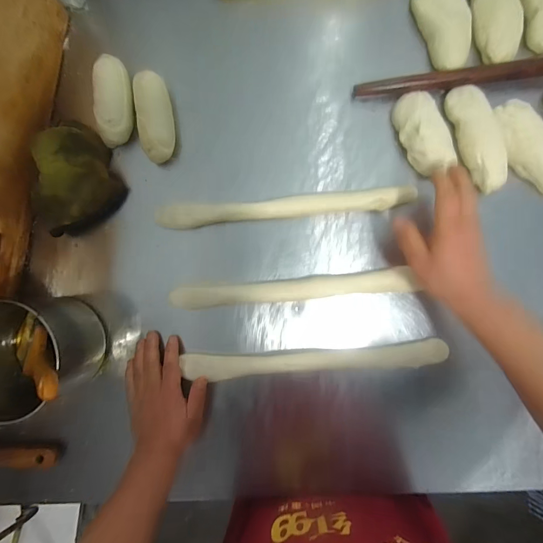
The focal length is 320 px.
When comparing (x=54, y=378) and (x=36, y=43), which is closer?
(x=54, y=378)

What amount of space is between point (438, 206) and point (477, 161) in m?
0.13

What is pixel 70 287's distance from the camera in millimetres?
584

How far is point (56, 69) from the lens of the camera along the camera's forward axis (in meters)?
0.47

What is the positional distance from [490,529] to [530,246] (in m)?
1.41

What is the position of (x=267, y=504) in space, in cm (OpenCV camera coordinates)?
(-0.5, 33.2, 45.4)

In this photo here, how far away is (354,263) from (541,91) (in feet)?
1.13

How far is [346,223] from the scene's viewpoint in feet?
1.47

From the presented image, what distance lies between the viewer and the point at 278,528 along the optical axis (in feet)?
1.27

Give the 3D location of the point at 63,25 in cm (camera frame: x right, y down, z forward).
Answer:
(-30.5, -36.1, 46.9)

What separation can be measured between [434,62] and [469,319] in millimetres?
361

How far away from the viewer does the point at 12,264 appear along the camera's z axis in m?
0.45

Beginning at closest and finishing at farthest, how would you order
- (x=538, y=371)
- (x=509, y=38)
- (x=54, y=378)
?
1. (x=538, y=371)
2. (x=54, y=378)
3. (x=509, y=38)

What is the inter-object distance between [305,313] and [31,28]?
0.53m

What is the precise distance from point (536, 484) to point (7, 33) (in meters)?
0.90

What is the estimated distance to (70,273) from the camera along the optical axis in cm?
58.2

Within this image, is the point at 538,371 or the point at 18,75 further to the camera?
the point at 18,75

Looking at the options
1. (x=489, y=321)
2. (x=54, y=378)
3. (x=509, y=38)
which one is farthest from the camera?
(x=509, y=38)

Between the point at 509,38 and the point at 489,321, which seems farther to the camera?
the point at 509,38

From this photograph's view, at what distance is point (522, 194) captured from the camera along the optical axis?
0.42 m

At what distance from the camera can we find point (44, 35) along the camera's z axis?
441 millimetres

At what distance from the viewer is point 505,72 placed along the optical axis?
42.1 centimetres

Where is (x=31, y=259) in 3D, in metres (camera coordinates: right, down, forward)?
(-0.367, -0.018, 0.487)
